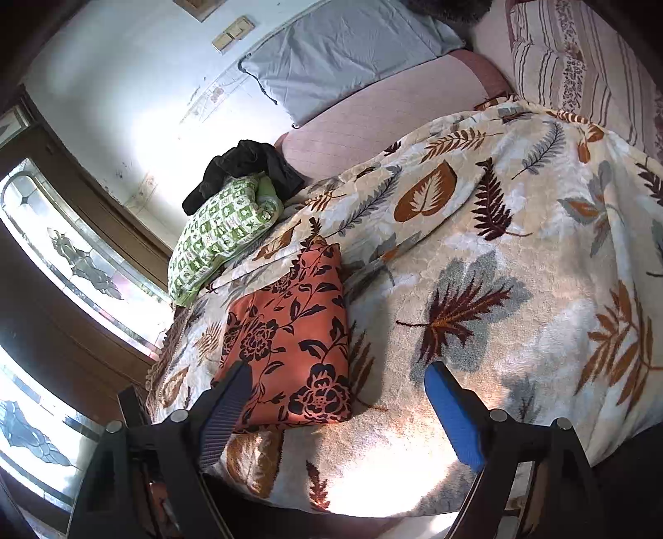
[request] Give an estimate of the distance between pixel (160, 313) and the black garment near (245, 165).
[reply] Close to 887 millimeters.
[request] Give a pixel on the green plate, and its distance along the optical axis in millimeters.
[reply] I can't find the green plate in this picture.
